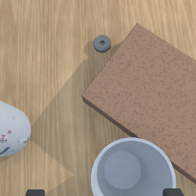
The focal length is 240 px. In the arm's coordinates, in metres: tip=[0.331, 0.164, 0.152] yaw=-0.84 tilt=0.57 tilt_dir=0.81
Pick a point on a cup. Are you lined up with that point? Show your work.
Cup: at (131, 170)
Spot straight below the gripper: (100, 169)
Offset right in the picture ≈ 0.041 m
Offset up in the picture ≈ -0.006 m
Picture right, in the arm's axes = (cos(yaw), sin(yaw)) = (cos(-0.84), sin(-0.84)) = (0.667, -0.745)
Picture up, in the arm's axes = (-sin(yaw), cos(yaw)) = (0.745, 0.667)
Move = offset right * picture right + offset up * picture up = 0.041 * (0.667, -0.745) + (-0.006) * (0.745, 0.667) = (0.023, -0.035) m
Target = tip + move = (0.331, 0.164) + (0.023, -0.035) = (0.354, 0.129) m
Distance to move = sqrt(0.023^2 + (-0.035)^2) = 0.042 m
Lined up (within 0.02 m)? 0.042 >= 0.02, so no
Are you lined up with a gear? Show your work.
Gear: at (102, 40)
Spot straight below the gripper: (100, 169)
Offset right in the picture ≈ 0.007 m
Offset up in the picture ≈ 0.172 m
Picture right, in the arm's axes = (cos(yaw), sin(yaw)) = (cos(-0.84), sin(-0.84)) = (0.667, -0.745)
Picture up, in the arm's axes = (-sin(yaw), cos(yaw)) = (0.745, 0.667)
Move = offset right * picture right + offset up * picture up = 0.007 * (0.667, -0.745) + 0.172 * (0.745, 0.667) = (0.133, 0.110) m
Target = tip + move = (0.331, 0.164) + (0.133, 0.110) = (0.464, 0.274) m
Distance to move = sqrt(0.133^2 + 0.110^2) = 0.173 m
Lined up (within 0.02 m)? 0.173 >= 0.02, so no
